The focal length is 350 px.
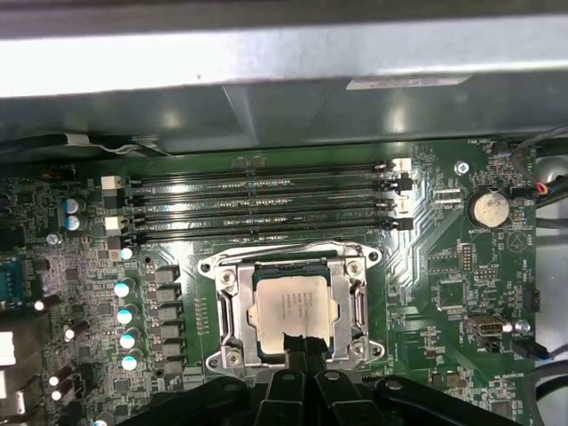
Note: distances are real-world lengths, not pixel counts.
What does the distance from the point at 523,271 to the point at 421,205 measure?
74mm

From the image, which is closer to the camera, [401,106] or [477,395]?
[401,106]

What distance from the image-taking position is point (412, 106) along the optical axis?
0.115 meters

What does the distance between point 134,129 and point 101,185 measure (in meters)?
0.053

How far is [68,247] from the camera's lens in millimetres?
196

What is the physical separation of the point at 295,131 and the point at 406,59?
108 mm

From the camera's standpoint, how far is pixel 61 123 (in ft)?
0.411

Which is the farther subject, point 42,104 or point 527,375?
point 527,375

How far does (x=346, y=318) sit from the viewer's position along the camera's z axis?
7.75 inches

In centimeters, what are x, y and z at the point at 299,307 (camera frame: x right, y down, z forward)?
(0.9, 4.9, 19.4)

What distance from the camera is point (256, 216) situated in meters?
0.196

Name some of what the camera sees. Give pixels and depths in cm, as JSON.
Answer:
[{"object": "cpu", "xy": [292, 309], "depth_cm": 19.4}, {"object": "green motherboard", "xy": [435, 267], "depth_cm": 20.4}]

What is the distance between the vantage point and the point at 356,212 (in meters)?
0.197

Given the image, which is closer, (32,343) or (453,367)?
(32,343)

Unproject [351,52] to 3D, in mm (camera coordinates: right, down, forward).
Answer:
(9, -21, 45)

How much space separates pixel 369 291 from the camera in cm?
20.3

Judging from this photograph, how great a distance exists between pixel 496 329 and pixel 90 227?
0.768ft

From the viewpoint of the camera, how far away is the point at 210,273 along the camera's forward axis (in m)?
0.198
